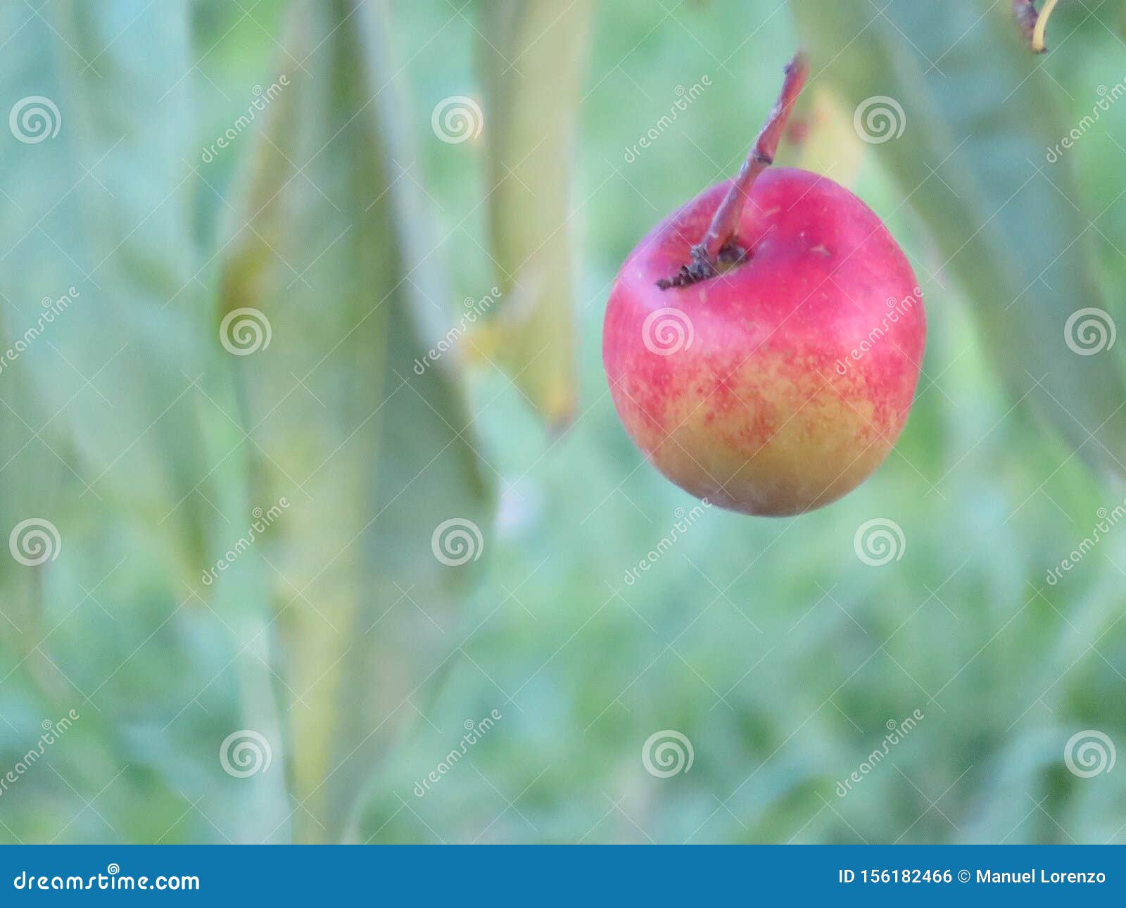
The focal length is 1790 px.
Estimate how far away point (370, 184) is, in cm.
28.4
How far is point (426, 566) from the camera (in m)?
0.28
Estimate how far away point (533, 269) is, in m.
0.32
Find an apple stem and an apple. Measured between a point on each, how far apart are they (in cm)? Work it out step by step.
Apple stem: at (742, 187), depth ≈ 24.4 cm
Apple: at (765, 336), depth ≈ 25.2 cm
Offset in the image plane ≈ 2.0 cm
Depth offset = 25.2 - 24.4 = 0.8 cm
Distance = √(offset in the image plane² + depth offset²) = √(2.0² + 0.8²) = 2.2 cm
